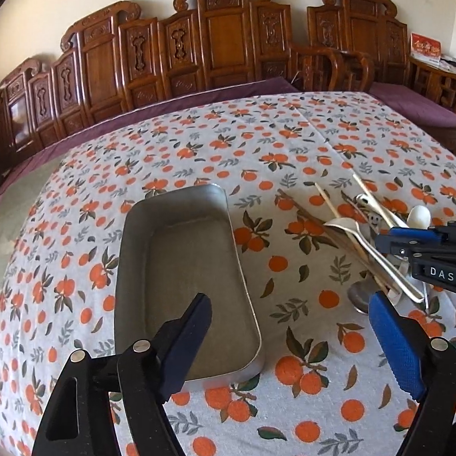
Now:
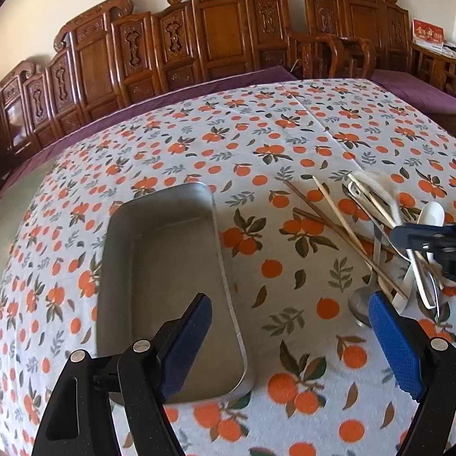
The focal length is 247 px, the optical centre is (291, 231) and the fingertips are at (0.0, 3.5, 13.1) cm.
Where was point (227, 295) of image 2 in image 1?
[244, 284]
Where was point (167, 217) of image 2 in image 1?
[179, 216]
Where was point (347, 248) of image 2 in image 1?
[346, 247]
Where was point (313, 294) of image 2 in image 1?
[316, 286]
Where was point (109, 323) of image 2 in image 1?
[125, 311]
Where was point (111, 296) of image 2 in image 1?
[127, 287]
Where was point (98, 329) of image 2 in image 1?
[115, 317]
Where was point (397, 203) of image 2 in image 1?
[390, 209]
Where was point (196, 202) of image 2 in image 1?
[209, 202]
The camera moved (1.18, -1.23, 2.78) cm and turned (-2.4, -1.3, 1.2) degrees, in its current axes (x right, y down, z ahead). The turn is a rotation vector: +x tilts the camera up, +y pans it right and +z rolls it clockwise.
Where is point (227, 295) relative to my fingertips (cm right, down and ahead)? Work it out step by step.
Same point in image 1: (244, 284)
Lens distortion: too large to triangulate
Estimated depth ≈ 16.8 cm
Right of the camera ≈ -4.5 cm
Down from the camera ≈ 4.6 cm
Offset = (right, down, depth) - fingertips = (-4.5, 4.6, 16.8) - (0.0, 3.5, 13.1) = (-4.5, 1.1, 3.7) cm
Between the fingers? no
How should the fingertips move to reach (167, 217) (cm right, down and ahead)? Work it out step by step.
Same point in image 1: (179, 216)
Lens distortion: too large to triangulate
Estimated depth ≈ 26.5 cm
Right of the camera ≈ -14.7 cm
Down from the camera ≈ -1.6 cm
Offset = (right, down, depth) - fingertips = (-14.7, -1.6, 26.5) - (0.0, 3.5, 13.1) = (-14.7, -5.1, 13.4) cm
Between the fingers? no
